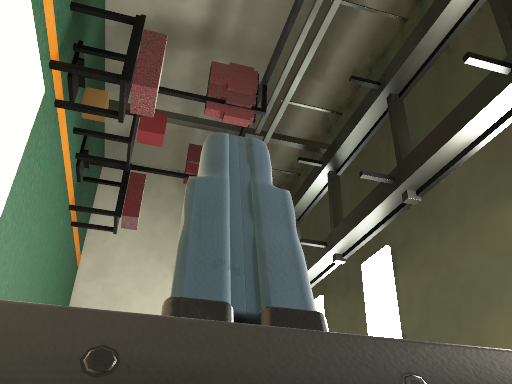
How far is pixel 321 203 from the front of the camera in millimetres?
8673

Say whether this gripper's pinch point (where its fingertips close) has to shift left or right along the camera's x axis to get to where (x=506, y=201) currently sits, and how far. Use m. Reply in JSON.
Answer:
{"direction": "right", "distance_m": 2.317}

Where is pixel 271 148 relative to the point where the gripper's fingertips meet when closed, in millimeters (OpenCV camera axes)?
(328, -889, 9268)

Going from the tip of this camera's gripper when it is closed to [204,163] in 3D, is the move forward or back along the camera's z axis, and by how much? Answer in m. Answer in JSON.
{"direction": "back", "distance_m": 0.025}

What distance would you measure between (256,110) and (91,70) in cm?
211.9

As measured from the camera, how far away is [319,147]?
7211mm

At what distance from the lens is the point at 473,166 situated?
4.728 meters

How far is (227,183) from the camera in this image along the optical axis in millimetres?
118

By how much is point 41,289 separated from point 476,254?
485.2 centimetres

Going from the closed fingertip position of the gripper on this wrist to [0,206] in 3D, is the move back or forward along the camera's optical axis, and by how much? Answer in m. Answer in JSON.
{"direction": "forward", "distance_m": 0.695}

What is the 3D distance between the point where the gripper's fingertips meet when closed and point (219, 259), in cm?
6.4

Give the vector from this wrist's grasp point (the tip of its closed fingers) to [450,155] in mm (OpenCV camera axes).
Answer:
(1741, -318, 3921)

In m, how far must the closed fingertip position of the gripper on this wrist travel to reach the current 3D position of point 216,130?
6.831

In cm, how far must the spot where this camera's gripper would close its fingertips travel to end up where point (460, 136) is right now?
409.5

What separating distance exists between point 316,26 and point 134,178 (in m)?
3.558

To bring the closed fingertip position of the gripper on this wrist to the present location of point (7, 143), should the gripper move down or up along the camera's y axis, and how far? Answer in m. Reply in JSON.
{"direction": "up", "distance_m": 0.081}

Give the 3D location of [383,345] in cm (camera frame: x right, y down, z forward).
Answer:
(1.9, 2.3, 7.0)

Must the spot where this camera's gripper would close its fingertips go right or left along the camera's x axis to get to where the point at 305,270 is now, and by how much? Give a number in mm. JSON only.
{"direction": "right", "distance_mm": 19}

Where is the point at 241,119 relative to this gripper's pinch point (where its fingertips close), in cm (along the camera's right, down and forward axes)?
(-16.7, -87.2, 538.8)

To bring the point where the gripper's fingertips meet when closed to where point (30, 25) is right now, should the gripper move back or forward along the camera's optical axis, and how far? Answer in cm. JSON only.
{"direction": "forward", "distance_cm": 69.0}
